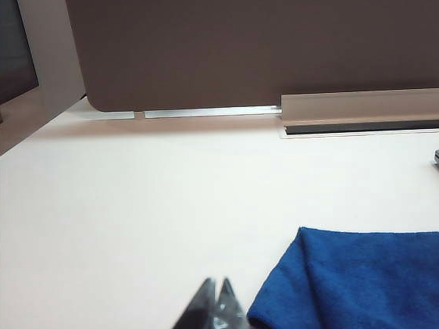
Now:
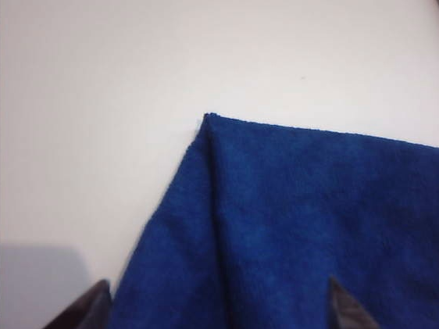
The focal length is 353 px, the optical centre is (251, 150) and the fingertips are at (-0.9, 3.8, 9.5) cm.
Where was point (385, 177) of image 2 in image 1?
[409, 248]
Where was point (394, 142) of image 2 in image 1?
[412, 233]
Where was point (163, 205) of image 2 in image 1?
[279, 262]
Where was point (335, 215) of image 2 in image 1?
[381, 269]
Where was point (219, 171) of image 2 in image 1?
[308, 247]
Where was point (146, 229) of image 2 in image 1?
[270, 272]
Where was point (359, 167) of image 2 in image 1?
[393, 246]
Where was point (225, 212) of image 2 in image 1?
[312, 263]
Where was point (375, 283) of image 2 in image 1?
[410, 299]
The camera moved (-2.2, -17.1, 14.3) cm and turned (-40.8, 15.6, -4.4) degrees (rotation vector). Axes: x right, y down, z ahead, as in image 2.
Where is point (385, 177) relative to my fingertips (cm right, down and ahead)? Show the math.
In image 1: (409, 248)
Lens distortion: small
With the camera's turn undone = (409, 248) rotated by (40.8, -15.6, 4.4) degrees = (308, -7)
Disparity in y = -7 − 177 = -184 px
Pixels from centre = -7 − 150 = -157 px
Depth = (focal length × move down − pixels from centre × move ahead) / disparity = (353 × (-17.1) − (-157) × 14.3) / (-184) = (-6036.3 − (-2245.1)) / (-184) = -3791.2 / (-184) = 20.6 cm
Right of the camera = (x − centre x) × depth / focal length = (385 − 251) × 20.6 / 353 = 7.8 cm
Down from the camera = (y − centre y) × depth / focal length = (177 − 150) × 20.6 / 353 = 1.6 cm
From the fingertips = (right, down, depth) − fingertips = (7.8, 1.6, 20.6) − (-0.9, 3.8, 9.5) = (8.7, -2.2, 11.1) cm
Between the fingers? no
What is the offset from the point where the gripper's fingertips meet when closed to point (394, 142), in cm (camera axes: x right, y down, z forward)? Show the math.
In image 1: (412, 233)
Lens distortion: small
With the camera's turn undone = (412, 233) rotated by (40.8, -15.6, 4.4) degrees = (315, -22)
Disparity in y = -22 − 142 = -164 px
Pixels from centre = -22 − 150 = -172 px
Depth = (focal length × move down − pixels from centre × move ahead) / disparity = (353 × (-17.1) − (-172) × 14.3) / (-164) = (-6036.3 − (-2459.6)) / (-164) = -3576.7 / (-164) = 21.8 cm
Right of the camera = (x − centre x) × depth / focal length = (394 − 251) × 21.8 / 353 = 8.8 cm
Down from the camera = (y − centre y) × depth / focal length = (142 − 150) × 21.8 / 353 = -0.5 cm
From the fingertips = (right, down, depth) − fingertips = (8.8, -0.5, 21.8) − (-0.9, 3.8, 9.5) = (9.7, -4.3, 12.3) cm
Between the fingers? no
